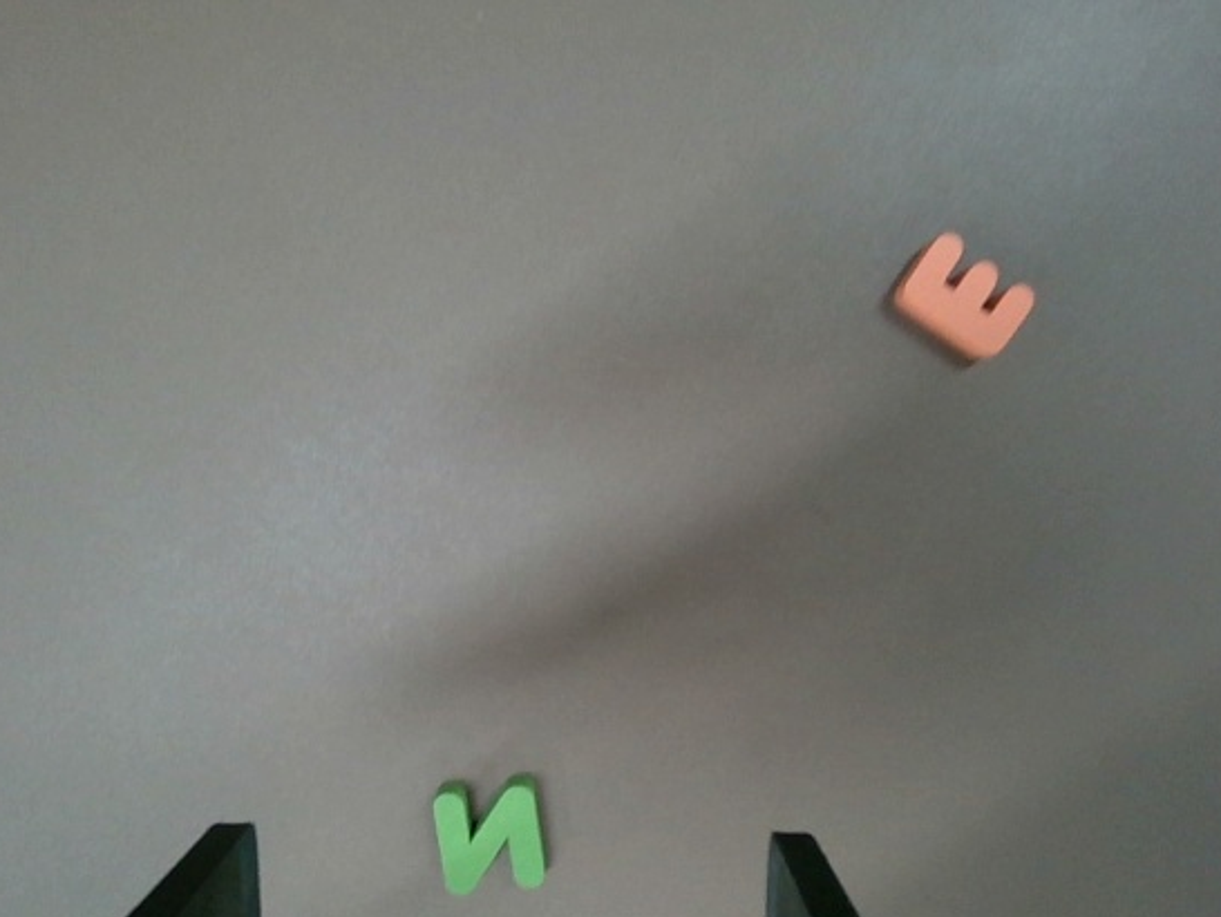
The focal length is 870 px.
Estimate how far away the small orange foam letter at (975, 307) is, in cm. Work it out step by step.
Real size ≈ 3.2 cm
Edge pixels: (916, 264), (1013, 335)
Size in pixels = √((1013 - 916)² + (335 - 264)²) = 120 px
Distance from the camera = focal length · real size / size in pixels = 870 · 3.2 / 120 = 23.2 cm
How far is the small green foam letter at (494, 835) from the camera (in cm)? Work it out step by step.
Real size ≈ 2.9 cm
Edge pixels: (439, 841), (539, 831)
Size in pixels = √((539 - 439)² + (841 - 831)²) = 100 px
Distance from the camera = focal length · real size / size in pixels = 870 · 2.9 / 100 = 25.2 cm
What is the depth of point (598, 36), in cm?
22.8
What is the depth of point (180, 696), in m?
0.256
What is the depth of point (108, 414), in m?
0.245
